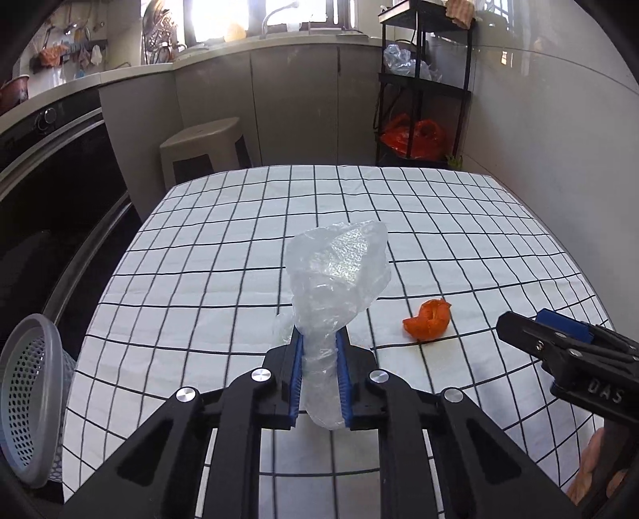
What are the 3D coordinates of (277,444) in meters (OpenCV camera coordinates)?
(-0.029, 0.119, 0.131)

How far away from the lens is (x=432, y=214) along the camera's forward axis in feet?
1.020

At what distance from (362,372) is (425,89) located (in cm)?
77.2

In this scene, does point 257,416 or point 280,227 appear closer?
point 257,416

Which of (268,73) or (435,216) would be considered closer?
(435,216)

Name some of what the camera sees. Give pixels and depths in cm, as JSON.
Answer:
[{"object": "bag", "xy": [338, 275], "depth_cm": 9.9}]

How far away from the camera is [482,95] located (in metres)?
0.471

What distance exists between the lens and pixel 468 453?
1.56 inches

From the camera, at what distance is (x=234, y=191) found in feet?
1.193

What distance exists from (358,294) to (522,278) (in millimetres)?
262

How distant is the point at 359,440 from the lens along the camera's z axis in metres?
0.131

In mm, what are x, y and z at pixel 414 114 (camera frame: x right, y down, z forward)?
(289, -470, 609)

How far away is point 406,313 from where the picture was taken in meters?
0.203

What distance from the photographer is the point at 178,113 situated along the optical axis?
0.786 m

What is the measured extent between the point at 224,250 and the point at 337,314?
0.687 ft

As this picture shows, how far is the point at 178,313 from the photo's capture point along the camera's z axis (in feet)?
0.678

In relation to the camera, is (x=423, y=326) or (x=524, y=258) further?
(x=524, y=258)

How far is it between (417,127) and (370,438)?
796 millimetres
